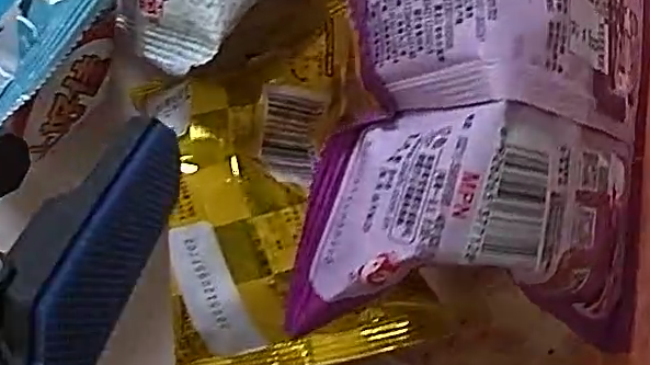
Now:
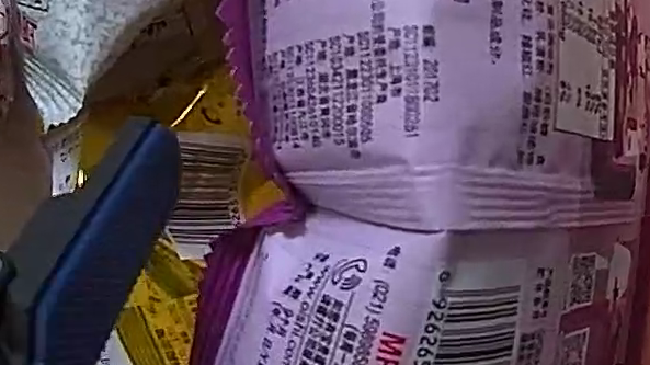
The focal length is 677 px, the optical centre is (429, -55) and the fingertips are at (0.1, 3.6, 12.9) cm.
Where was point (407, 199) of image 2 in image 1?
[479, 82]
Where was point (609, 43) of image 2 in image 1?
[604, 6]
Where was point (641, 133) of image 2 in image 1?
[629, 78]
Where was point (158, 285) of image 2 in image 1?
[255, 204]
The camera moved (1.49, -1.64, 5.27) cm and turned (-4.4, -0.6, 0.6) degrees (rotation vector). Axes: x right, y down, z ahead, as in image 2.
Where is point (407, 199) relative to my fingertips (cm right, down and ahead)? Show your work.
Match in image 1: (479, 82)
Lens distortion: small
With the camera's turn undone = (479, 82) rotated by (4.4, 0.6, -0.6) degrees = (487, 28)
Parallax in y = 28 − 199 = -171 px
Pixels from centre = 28 − (-55) = 83 px
Depth = (focal length × move down − pixels from centre × move ahead) ÷ parallax = (677 × (-1.64) − 83 × 5.27) ÷ (-171) = (-1110.28 − 437.41) ÷ (-171) = -1547.69 ÷ (-171) = 9.1 cm
Right of the camera ≈ -0.3 cm
Down from the camera ≈ 3.6 cm
From the fingertips = (right, down, depth) − fingertips = (-0.3, 3.6, 9.1) − (0.1, 3.6, 12.9) = (-0.4, 0.0, -3.8) cm
Between the fingers? maybe
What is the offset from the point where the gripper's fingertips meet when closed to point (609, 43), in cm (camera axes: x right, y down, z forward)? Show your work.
Match in image 1: (604, 6)
Lens distortion: small
With the camera's turn undone = (604, 6) rotated by (4.4, 0.6, -0.6) degrees = (611, -48)
Parallax in y = -48 − 43 = -91 px
Pixels from centre = -48 − (-55) = 7 px
Depth = (focal length × move down − pixels from centre × move ahead) ÷ parallax = (677 × (-1.64) − 7 × 5.27) ÷ (-91) = (-1110.28 − 36.89) ÷ (-91) = -1147.17 ÷ (-91) = 12.6 cm
Right of the camera ≈ 3.5 cm
Down from the camera ≈ 1.9 cm
From the fingertips = (right, down, depth) − fingertips = (3.5, 1.9, 12.6) − (0.1, 3.6, 12.9) = (3.4, -1.7, -0.3) cm
Between the fingers? maybe
